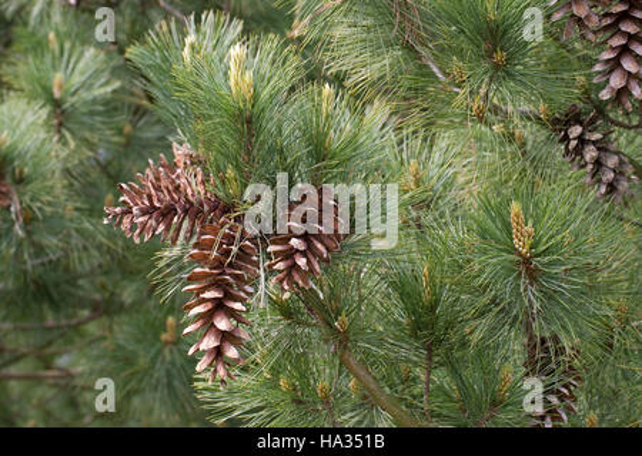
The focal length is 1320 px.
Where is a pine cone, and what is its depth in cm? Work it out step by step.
Position in the image: (220, 294)
Edge pixels: (211, 381), (226, 218)
Size in the image = √((226 − 211)² + (381 − 218)²) = 164 px
Physical size ≈ 13.5 cm
Distance = focal length × physical size / size in the image = 1320 × 13.5 / 164 = 108.7 cm
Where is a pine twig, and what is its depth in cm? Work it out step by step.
Position in the image: (367, 378)
Edge pixels: (306, 304), (408, 426)
Size in the image = √((408 − 306)² + (426 − 304)²) = 159 px
Physical size ≈ 15.2 cm
Distance = focal length × physical size / size in the image = 1320 × 15.2 / 159 = 126.2 cm
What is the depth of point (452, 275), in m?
1.25
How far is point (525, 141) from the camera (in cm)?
145.0
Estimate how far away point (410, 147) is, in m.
1.40
